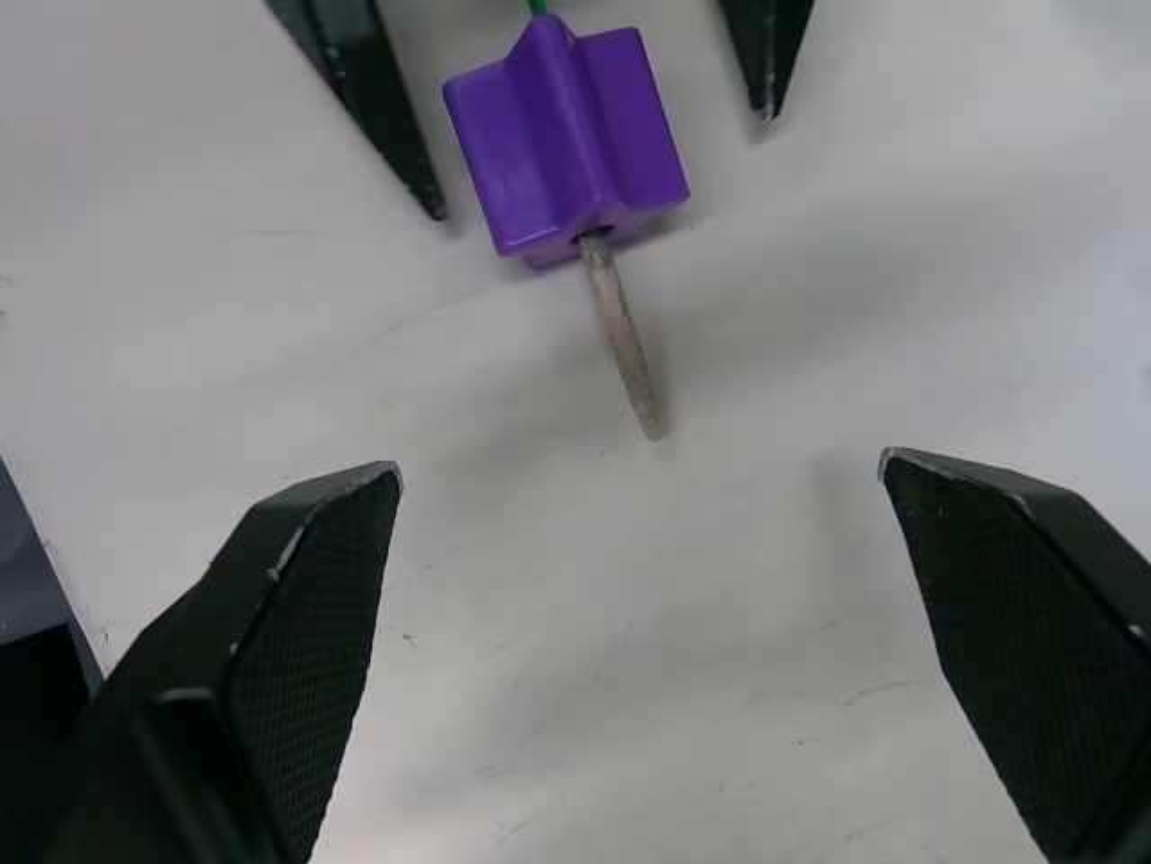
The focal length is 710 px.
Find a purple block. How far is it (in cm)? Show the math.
Pixel: (562, 125)
Opposite edges: (469, 165), (658, 102)
Span in the image = sqrt((658 - 469)**2 + (165 - 102)**2) = 199 px
Actual span ~ 3.2 cm
Depth = focal length * actual span / span in the image = 710 * 3.2 / 199 = 11.4 cm
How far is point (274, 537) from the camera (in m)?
0.069
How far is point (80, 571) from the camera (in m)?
0.124
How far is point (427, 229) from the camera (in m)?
0.130
